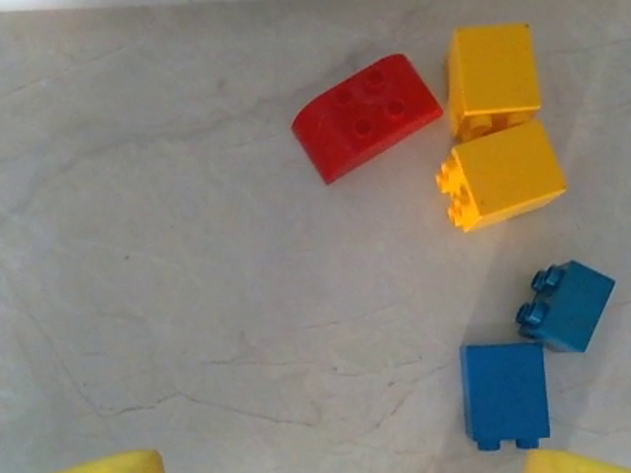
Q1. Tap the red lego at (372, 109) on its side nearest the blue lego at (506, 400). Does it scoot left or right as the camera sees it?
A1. left

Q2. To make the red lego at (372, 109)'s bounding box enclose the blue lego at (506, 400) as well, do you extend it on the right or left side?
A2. right

